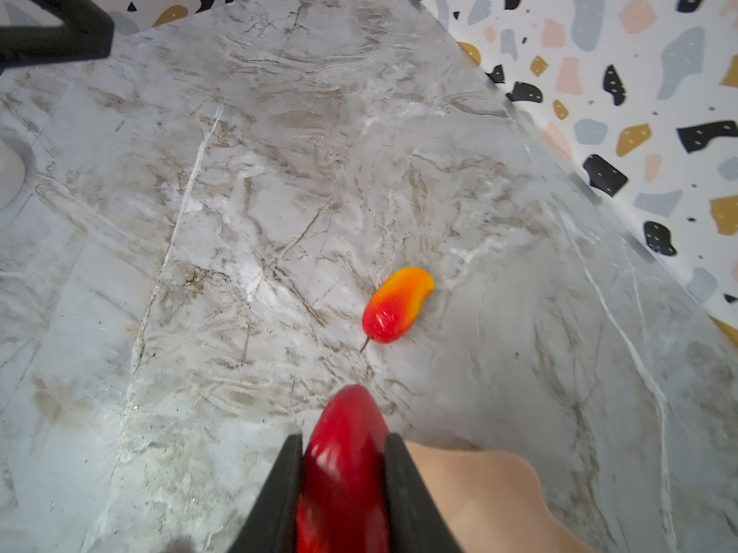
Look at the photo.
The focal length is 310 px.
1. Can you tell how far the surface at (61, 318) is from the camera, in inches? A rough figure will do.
Maybe 10 inches.
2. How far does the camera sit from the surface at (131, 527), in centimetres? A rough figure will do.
The camera is 23 centimetres from the surface at (131, 527).
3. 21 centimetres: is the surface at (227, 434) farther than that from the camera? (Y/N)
Y
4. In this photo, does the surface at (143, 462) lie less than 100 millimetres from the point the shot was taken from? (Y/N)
N
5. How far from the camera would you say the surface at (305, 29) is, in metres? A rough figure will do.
Approximately 0.43 metres.
